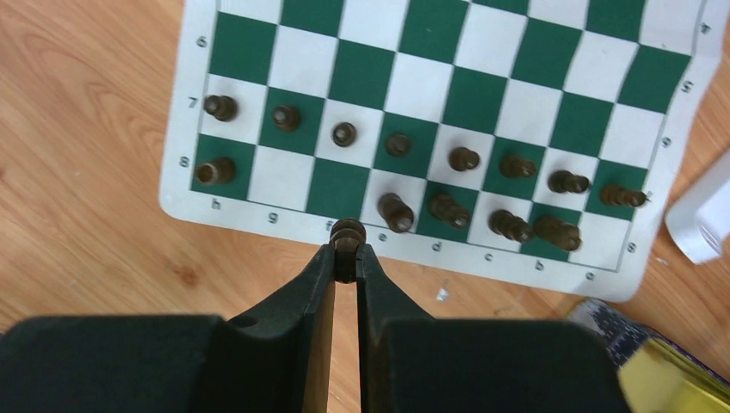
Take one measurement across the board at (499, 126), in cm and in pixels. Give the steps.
Actual size: about 33.4 cm
Opposite edges: (175, 82), (682, 152)
Size in pixels = sqrt((682 - 175)^2 + (152 - 82)^2) = 512 px
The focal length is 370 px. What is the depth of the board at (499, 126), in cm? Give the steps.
Distance = focal length * actual size / size in pixels = 370 * 33.4 / 512 = 24.1 cm
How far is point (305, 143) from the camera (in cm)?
23.5
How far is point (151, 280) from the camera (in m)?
0.246
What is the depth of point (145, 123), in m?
0.230
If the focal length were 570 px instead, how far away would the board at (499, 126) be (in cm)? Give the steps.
Distance = focal length * actual size / size in pixels = 570 * 33.4 / 512 = 37.2 cm
